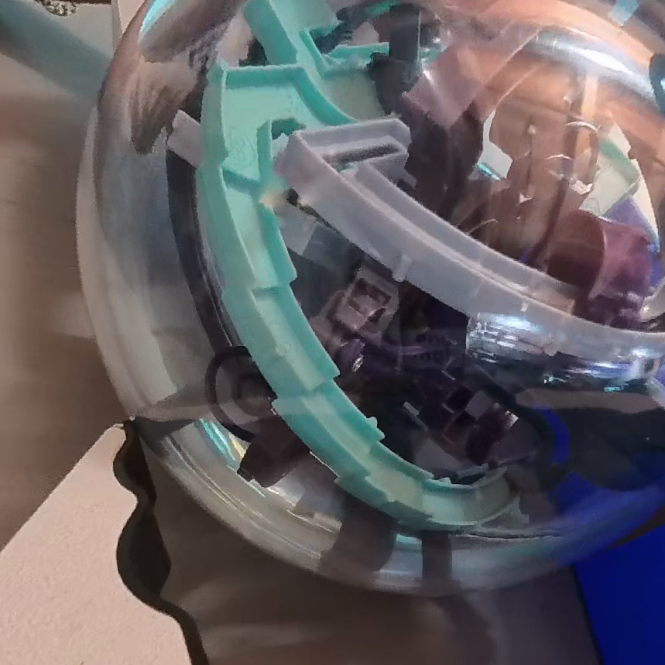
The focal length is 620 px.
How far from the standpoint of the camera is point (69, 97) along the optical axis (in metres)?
0.357

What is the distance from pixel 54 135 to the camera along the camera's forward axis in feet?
1.072

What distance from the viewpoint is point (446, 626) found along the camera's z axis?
0.180 meters

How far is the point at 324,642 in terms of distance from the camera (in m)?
0.168

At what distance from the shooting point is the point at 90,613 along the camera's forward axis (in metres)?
0.080

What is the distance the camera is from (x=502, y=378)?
0.105 meters
